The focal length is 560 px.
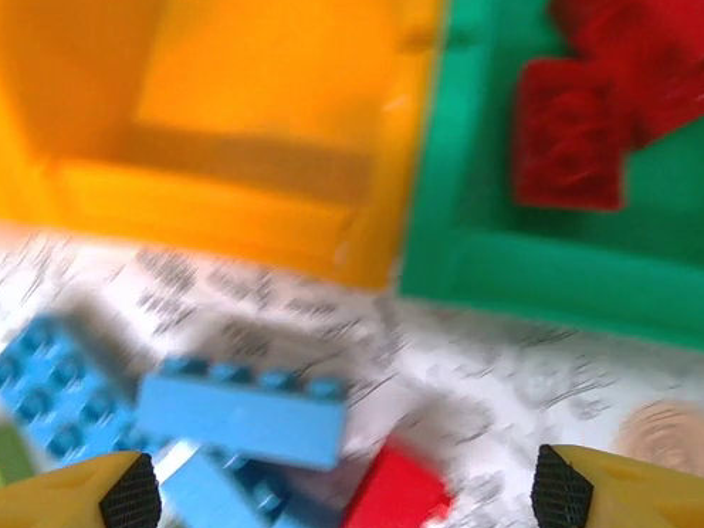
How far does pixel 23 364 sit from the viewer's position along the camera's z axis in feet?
0.603

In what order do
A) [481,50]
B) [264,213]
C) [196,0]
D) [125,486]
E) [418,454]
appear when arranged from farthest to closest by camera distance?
1. [196,0]
2. [418,454]
3. [264,213]
4. [481,50]
5. [125,486]

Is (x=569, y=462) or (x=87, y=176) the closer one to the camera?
(x=569, y=462)

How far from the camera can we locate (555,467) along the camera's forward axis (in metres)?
0.087

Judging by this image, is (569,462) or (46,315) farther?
(46,315)

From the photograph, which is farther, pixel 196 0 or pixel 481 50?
pixel 196 0

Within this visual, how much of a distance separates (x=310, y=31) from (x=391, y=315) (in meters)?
0.112

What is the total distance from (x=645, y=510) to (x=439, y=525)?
132 mm

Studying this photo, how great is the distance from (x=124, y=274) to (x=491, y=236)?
0.136 metres

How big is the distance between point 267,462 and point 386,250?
0.084 meters

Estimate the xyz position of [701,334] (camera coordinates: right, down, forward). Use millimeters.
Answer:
(99, 20, 158)

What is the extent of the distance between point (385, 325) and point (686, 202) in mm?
113

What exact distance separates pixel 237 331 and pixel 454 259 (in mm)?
88

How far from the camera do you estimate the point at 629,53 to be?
16.9 cm

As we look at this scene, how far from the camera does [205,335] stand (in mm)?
201

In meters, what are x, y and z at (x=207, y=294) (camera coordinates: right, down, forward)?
(-0.053, 0.011, 0.203)

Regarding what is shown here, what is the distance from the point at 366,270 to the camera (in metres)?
0.167

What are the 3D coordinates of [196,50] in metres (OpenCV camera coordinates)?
(-0.061, -0.083, 0.213)

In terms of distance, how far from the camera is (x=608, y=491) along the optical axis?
73mm

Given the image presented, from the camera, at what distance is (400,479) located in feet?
0.526

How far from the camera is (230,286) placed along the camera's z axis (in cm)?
20.3

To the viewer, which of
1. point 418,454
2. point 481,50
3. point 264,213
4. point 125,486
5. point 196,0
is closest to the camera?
point 125,486

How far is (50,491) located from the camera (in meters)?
0.073
